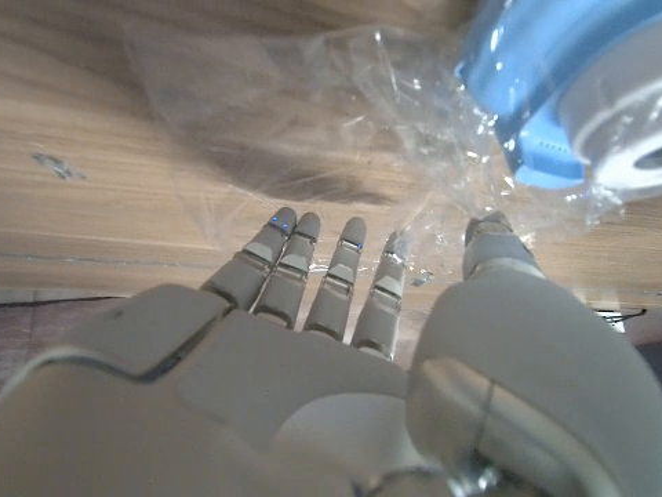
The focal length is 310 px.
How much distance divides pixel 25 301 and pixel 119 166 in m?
0.610

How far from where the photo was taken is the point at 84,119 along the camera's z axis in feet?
0.451

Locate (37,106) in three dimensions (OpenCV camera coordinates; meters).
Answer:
(-0.119, -0.053, 0.131)

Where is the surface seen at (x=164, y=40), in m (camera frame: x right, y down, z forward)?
(-0.053, -0.061, 0.102)

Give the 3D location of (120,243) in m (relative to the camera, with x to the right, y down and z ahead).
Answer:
(-0.200, -0.004, 0.300)

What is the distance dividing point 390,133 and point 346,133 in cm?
1.9

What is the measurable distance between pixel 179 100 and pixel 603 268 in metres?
0.450

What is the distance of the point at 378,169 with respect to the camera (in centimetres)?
16.0

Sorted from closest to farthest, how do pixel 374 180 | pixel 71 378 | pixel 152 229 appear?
pixel 71 378, pixel 374 180, pixel 152 229

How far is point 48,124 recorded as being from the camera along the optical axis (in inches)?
5.54

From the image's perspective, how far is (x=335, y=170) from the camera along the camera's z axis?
0.163m

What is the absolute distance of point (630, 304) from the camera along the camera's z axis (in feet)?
2.063

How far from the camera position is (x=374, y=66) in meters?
0.103

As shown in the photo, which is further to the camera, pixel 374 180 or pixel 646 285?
pixel 646 285

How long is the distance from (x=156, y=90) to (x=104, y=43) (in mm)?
19

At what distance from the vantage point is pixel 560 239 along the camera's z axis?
260mm

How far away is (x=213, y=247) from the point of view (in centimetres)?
30.2

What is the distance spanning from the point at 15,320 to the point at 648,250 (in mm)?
923

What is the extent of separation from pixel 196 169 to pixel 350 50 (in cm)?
11.0

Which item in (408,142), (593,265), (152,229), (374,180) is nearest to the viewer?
(408,142)

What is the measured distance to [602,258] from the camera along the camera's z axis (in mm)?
314

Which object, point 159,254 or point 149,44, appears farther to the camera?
point 159,254

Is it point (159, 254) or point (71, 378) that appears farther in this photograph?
point (159, 254)
